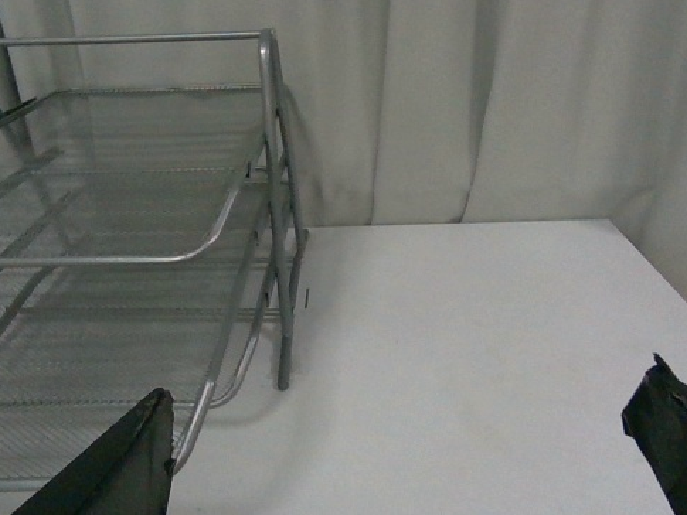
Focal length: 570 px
Estimate the real-world distance between the spot at pixel (510, 128) and the spot at pixel (526, 409). Answer in inches. around 13.0 inches
What distance is the spot at pixel (510, 128) from the camera at (inches)? around 25.0 inches
Quick one: depth of the spot at pixel (310, 143) (inches)? around 25.7 inches
is the spot at pixel (451, 483) more distant from the lens than the spot at pixel (68, 286) nope
please estimate depth for the spot at pixel (478, 45)
Answer in inches. around 23.8 inches
So how far is the spot at pixel (478, 45) from the spot at pixel (451, 483) (inches)? around 17.5 inches
